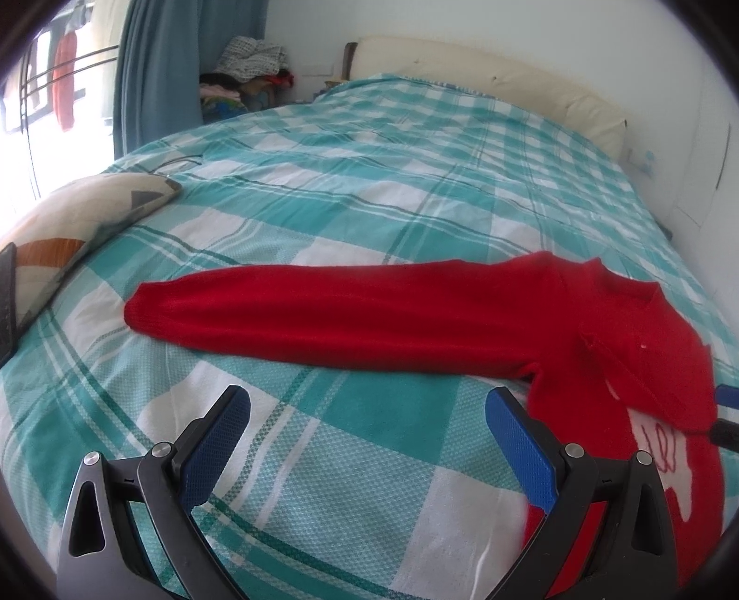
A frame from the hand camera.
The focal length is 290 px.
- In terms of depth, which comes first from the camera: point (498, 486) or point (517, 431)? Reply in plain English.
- Going with point (517, 431).
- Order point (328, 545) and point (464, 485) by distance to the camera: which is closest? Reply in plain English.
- Point (328, 545) is closer to the camera.
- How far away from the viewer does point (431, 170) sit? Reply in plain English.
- Approximately 494 mm.
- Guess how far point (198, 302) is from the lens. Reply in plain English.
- The camera is 209 mm from point (198, 302).
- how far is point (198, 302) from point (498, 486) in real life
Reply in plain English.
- About 255 mm apart.
